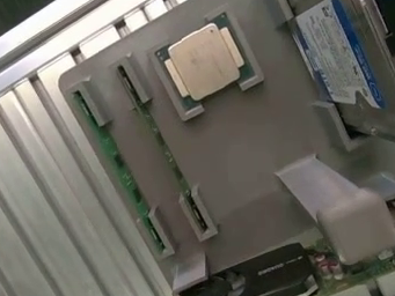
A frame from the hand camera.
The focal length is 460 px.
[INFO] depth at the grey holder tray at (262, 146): 35.2 cm.
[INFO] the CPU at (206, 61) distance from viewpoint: 33.1 cm.
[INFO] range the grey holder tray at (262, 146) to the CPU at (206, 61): 7.5 cm.
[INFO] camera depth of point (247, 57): 33.3 cm.
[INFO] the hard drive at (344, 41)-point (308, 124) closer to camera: The hard drive at (344, 41).
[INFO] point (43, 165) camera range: 36.3 cm.
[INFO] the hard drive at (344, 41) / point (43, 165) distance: 24.1 cm.
